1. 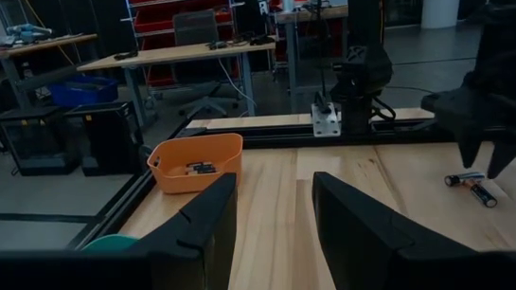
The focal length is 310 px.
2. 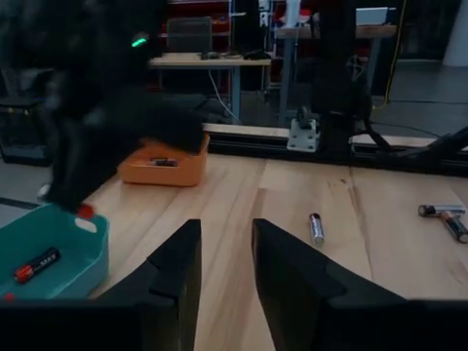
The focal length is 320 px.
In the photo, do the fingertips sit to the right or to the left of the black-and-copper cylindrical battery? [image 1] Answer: Left
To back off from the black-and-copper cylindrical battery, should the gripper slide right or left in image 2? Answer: Left
